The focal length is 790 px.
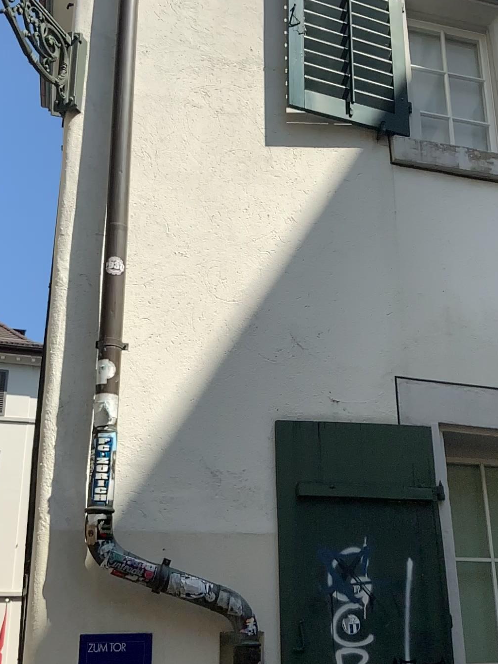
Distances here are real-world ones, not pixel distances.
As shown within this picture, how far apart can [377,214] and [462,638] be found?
2.16m

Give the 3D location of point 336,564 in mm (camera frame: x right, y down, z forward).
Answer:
(380, 1011, 3408)

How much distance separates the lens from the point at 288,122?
4233 millimetres

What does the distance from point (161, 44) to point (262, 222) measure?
3.62 feet

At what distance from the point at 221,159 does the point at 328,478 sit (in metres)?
1.69

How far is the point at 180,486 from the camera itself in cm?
339

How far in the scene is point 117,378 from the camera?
347 cm

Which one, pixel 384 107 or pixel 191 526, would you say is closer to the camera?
pixel 191 526

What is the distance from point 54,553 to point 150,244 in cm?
146

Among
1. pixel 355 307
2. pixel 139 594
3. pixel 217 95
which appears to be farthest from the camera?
pixel 217 95

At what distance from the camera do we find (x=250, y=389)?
3.65 meters

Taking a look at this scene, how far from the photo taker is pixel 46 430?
3.32 meters

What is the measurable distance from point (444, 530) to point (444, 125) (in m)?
2.34

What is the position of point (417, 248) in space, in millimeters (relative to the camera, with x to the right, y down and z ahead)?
(888, -438, 4163)

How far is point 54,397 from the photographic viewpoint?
3.39 meters

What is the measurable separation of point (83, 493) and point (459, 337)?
2.01 meters

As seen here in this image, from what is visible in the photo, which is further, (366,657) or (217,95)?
(217,95)

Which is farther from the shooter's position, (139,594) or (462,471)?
(462,471)

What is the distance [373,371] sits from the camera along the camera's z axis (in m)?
3.84

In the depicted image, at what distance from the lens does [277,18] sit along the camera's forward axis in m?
4.43

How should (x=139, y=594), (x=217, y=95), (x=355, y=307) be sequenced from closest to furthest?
(x=139, y=594) < (x=355, y=307) < (x=217, y=95)

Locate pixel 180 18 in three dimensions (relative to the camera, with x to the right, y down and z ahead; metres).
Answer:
(-0.36, -1.66, 4.31)

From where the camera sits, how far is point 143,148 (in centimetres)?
395
